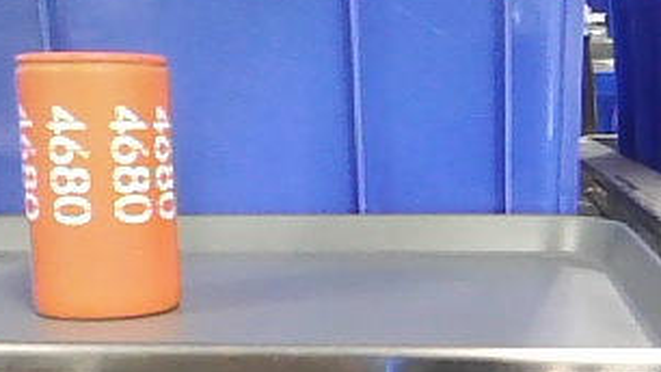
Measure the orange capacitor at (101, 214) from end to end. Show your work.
Physical span ≈ 8.2 cm
Endpoints: (91, 53), (108, 318)
Span in pixels = √((108 - 91)² + (318 - 53)²) = 266 px
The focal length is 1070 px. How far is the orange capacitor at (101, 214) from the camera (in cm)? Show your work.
Depth = focal length · physical span / span in pixels = 1070 · 8.2 / 266 = 33.0 cm
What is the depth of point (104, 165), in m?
0.326
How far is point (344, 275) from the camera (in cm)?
42.3
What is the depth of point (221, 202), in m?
0.491
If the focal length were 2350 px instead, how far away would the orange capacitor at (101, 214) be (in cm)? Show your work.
Depth = focal length · physical span / span in pixels = 2350 · 8.2 / 266 = 72.4 cm
